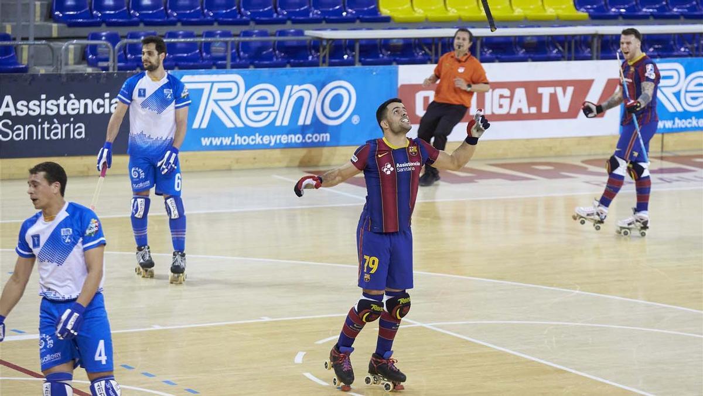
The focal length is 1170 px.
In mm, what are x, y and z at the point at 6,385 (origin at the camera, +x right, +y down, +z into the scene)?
(-2640, 1435, 8930)

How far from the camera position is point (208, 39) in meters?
20.0

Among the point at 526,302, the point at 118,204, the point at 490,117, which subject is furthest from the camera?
the point at 490,117

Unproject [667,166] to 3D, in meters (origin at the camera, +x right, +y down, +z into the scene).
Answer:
(5.92, -0.59, 21.86)

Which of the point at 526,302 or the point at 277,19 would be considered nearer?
the point at 526,302

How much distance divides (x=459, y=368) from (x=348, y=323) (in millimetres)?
1134

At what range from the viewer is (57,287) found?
7195 mm

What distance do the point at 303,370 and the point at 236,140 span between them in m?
11.4

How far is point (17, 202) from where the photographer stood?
1716 cm

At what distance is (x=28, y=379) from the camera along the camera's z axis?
9094 mm

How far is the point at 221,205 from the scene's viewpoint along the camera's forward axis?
1742cm

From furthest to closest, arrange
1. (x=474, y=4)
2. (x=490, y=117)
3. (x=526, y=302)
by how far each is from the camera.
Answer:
(x=474, y=4) → (x=490, y=117) → (x=526, y=302)

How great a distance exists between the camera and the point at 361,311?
29.3 feet

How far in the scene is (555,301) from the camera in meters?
12.0

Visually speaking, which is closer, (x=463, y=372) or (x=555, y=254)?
(x=463, y=372)

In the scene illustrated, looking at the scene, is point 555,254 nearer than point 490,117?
Yes

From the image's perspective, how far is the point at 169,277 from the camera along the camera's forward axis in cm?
1293

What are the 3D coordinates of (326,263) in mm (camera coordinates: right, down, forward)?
(-293, 765, 13727)

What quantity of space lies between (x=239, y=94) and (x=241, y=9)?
413cm

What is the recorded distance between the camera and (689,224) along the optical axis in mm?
16406

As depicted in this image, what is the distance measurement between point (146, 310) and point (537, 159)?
1278 cm

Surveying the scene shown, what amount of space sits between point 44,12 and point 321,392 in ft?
50.1

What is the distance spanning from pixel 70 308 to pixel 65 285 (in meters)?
0.18
